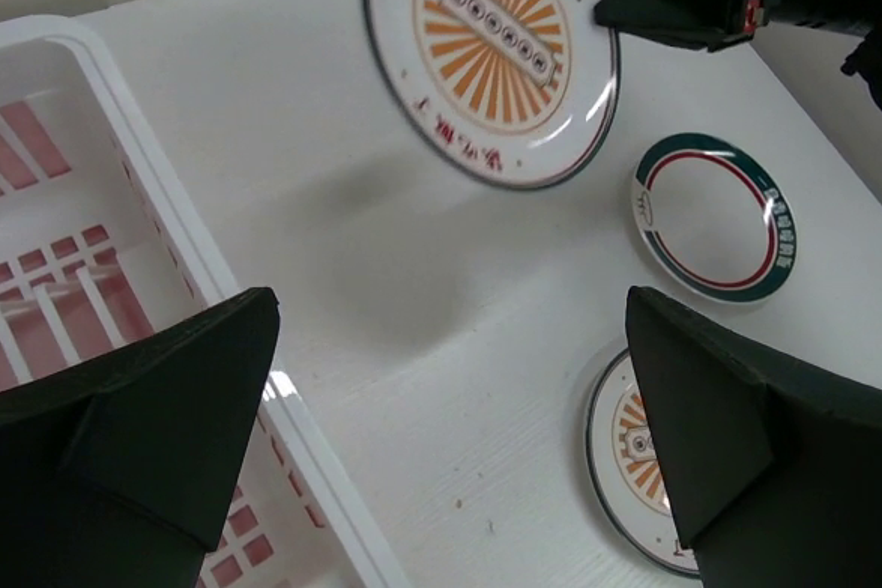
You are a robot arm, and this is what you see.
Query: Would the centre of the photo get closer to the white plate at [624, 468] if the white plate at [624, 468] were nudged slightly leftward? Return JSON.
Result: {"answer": "yes"}
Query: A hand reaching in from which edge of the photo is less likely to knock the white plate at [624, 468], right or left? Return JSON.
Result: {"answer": "left"}
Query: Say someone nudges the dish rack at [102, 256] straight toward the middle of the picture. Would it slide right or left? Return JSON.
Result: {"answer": "right"}
